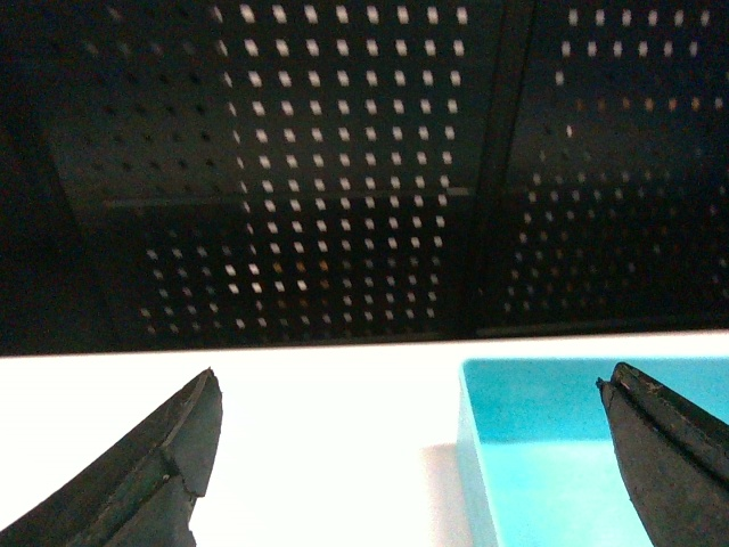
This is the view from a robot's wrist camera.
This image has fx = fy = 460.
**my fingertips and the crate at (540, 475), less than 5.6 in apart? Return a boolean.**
false

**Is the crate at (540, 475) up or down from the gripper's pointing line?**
down

